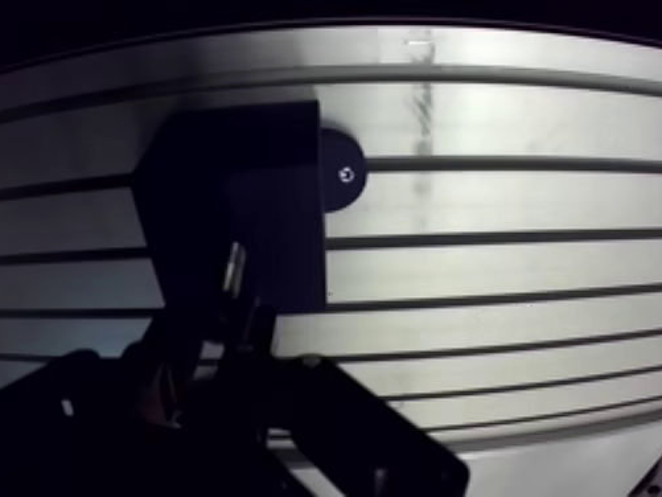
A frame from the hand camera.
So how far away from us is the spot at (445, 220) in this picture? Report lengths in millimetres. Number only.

283

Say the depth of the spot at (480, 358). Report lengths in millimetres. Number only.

357

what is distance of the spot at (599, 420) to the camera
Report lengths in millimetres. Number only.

423

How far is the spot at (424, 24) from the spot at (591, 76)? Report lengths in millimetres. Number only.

98

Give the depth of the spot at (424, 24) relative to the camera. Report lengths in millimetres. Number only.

219

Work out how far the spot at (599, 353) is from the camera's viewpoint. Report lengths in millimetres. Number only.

361

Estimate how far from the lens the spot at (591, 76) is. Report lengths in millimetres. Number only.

236

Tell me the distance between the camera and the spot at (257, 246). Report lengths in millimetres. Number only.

203

